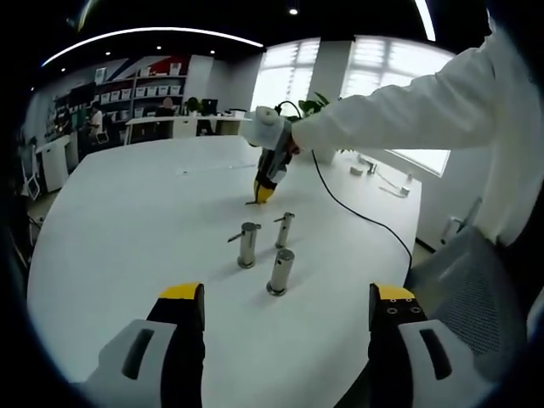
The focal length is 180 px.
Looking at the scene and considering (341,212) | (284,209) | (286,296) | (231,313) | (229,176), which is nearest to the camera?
(231,313)

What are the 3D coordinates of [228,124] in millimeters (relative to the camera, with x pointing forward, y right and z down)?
(3131, -1080, -1617)

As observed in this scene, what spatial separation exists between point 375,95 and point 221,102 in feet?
18.54

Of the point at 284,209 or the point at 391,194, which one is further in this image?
the point at 391,194

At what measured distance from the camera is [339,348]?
0.15 metres

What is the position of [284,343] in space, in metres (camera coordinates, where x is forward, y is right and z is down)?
(0.153, 0.001, 0.146)

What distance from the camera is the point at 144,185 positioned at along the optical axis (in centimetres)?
35.9

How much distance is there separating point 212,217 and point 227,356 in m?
0.25

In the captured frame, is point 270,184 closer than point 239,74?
Yes

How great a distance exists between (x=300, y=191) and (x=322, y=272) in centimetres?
28.8

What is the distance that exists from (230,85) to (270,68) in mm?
1689

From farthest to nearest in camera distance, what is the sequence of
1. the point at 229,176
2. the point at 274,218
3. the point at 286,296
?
the point at 229,176
the point at 274,218
the point at 286,296

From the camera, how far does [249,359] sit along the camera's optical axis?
0.425ft

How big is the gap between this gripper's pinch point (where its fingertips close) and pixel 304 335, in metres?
0.10

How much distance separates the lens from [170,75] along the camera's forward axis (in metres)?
3.03

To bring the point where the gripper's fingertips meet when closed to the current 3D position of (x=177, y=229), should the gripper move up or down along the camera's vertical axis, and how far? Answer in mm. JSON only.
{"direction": "up", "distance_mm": 22}

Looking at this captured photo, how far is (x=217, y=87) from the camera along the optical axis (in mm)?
4201

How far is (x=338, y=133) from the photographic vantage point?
0.28 meters

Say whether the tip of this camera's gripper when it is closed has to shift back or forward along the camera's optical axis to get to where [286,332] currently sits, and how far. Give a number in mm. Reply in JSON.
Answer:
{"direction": "forward", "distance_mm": 50}

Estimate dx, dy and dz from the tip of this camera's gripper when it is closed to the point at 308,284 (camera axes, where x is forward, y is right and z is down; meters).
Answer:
(0.119, 0.032, 0.049)

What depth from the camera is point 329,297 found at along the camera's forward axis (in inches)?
8.63

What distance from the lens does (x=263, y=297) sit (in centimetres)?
20.2

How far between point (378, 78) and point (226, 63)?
4488 millimetres

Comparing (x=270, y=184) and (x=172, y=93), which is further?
(x=172, y=93)

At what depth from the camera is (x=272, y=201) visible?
0.43 metres

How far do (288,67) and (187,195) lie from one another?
3706 mm

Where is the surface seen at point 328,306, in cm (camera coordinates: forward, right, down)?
(20.5, 5.9, 12.9)
